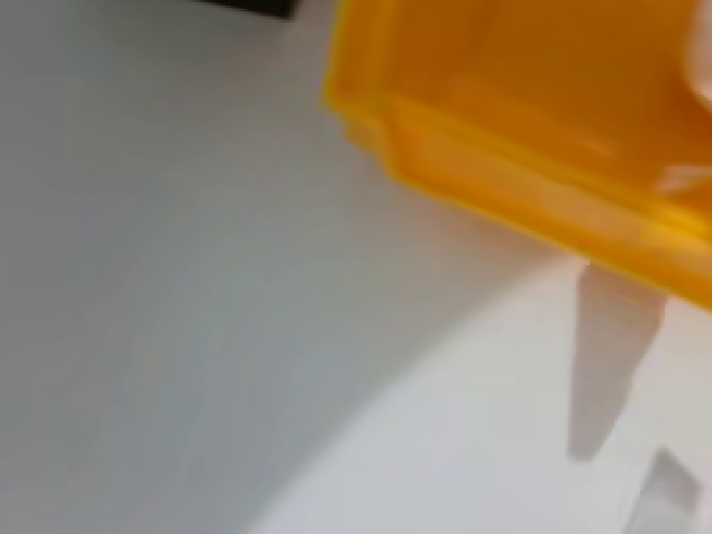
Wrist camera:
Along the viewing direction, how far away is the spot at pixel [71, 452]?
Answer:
25.7 centimeters
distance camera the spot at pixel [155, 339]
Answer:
26.4 centimeters
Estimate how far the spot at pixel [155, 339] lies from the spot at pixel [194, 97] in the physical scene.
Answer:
7.5 centimeters
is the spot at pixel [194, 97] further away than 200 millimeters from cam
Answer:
yes
